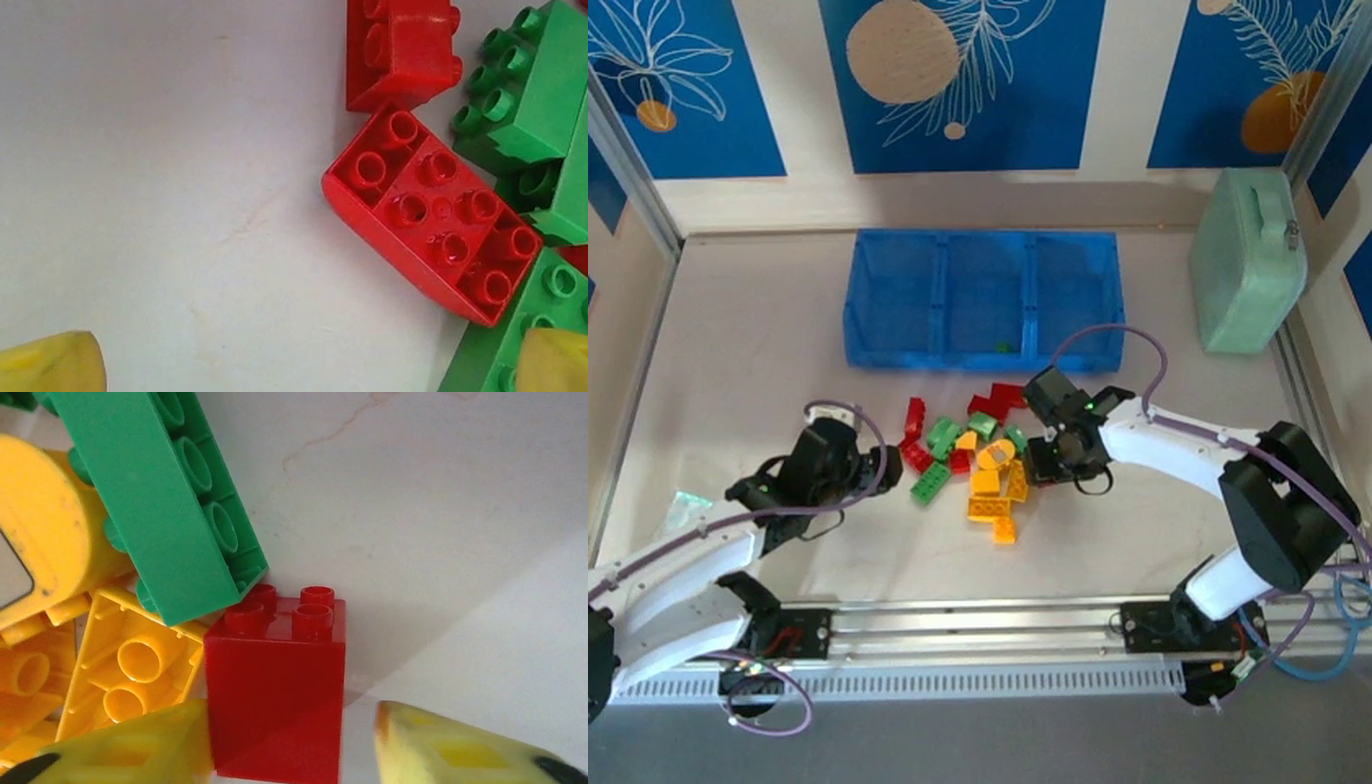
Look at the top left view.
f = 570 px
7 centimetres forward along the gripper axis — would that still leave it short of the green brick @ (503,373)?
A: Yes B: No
B

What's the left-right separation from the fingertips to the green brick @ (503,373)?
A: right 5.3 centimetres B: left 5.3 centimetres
A

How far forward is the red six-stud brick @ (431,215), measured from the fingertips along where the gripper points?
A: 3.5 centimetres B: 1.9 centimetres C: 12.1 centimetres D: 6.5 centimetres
D

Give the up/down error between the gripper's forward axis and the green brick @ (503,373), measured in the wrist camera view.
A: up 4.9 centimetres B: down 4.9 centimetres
B

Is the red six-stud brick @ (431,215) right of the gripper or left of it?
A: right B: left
A

